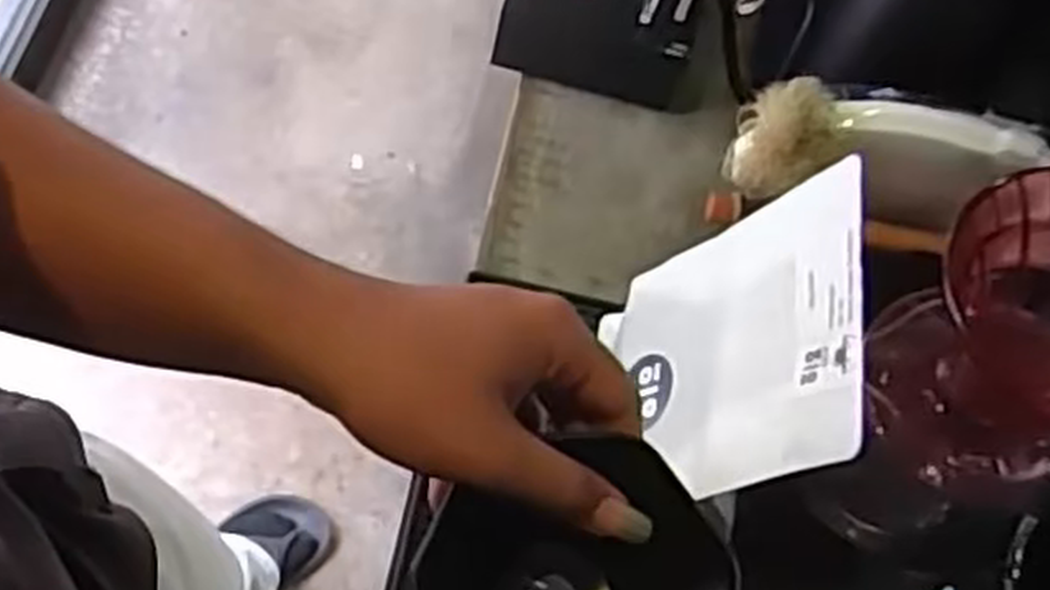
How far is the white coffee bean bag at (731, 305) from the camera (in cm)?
48.9
